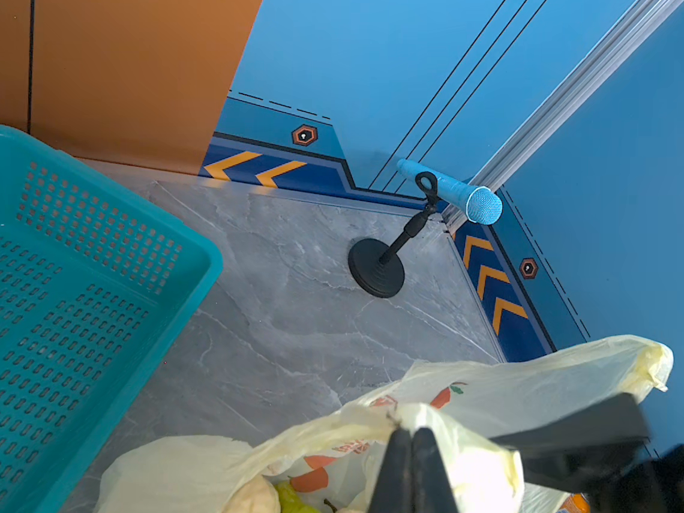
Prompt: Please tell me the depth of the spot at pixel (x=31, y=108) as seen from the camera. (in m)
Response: ~0.556 metres

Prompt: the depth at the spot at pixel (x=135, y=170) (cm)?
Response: ~64.4 centimetres

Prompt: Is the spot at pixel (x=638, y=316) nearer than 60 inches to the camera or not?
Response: yes

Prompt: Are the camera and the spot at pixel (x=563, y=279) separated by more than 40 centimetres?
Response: yes

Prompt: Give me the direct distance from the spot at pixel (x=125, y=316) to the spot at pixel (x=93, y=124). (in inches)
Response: ~9.8 inches

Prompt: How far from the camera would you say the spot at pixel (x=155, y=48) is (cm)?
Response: ~52.2 centimetres

